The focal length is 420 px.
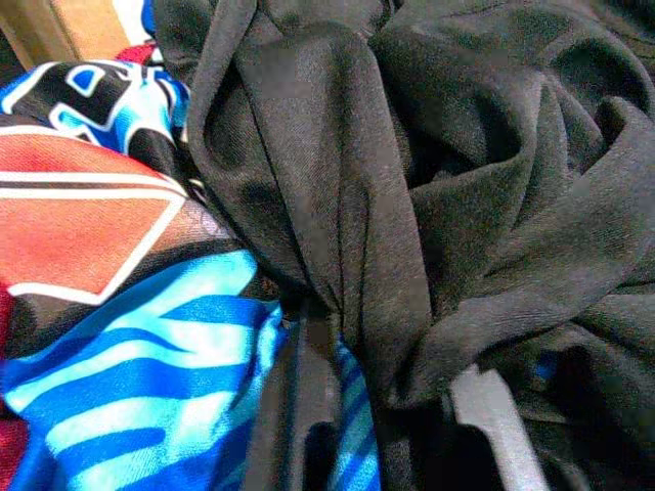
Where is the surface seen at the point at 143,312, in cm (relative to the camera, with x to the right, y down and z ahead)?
(-3.5, 1.4, 7.8)

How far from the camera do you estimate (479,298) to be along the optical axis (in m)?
0.076

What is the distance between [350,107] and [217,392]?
6.1cm

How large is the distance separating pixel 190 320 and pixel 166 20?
80 mm

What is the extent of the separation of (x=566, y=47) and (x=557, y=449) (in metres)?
0.094

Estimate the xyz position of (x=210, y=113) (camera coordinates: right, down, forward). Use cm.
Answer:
(-2.6, -2.8, 9.2)

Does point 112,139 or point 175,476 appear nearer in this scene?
point 175,476

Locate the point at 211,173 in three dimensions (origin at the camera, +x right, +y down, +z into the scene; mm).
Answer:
(-24, -14, 86)

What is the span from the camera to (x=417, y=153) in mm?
91

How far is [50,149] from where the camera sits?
3.32 inches

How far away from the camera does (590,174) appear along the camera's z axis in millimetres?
81

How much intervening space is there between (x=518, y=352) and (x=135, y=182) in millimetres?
84

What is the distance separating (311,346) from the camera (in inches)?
3.06

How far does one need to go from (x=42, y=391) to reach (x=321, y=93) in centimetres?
7.5

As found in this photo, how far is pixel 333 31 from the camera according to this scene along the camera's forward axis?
8.9 cm

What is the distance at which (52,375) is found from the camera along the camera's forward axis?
7.2 centimetres

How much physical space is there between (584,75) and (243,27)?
0.283 ft

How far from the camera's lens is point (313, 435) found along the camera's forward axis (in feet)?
0.216

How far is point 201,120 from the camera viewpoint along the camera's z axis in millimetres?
88

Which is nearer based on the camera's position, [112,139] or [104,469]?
[104,469]
